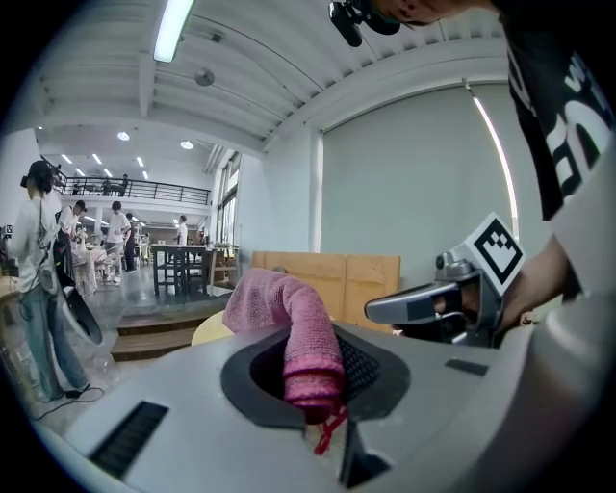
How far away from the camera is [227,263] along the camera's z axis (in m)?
2.847

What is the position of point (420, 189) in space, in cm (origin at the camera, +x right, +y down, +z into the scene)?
(90.9, -46.6, 96.9)

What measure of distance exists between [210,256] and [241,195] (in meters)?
1.539

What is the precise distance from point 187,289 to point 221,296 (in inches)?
29.06

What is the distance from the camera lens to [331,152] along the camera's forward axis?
156.1 cm

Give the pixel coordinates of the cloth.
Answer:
(294, 328)

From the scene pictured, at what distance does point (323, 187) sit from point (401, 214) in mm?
918

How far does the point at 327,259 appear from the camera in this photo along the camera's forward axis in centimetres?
128.0

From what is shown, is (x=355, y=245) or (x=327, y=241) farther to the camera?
(x=327, y=241)

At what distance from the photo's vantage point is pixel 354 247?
135.5cm

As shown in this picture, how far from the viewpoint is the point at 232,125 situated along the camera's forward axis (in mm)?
1738

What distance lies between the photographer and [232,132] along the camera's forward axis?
5.884 feet

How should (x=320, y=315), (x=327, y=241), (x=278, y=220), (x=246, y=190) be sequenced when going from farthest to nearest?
(x=246, y=190) > (x=278, y=220) > (x=327, y=241) > (x=320, y=315)

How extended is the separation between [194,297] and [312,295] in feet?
8.480

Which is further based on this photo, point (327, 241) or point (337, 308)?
point (327, 241)

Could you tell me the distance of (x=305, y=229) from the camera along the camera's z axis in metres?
1.546

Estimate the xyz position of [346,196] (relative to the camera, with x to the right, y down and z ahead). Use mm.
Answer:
(384, -510, 1431)

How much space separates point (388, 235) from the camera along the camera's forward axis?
1150 millimetres
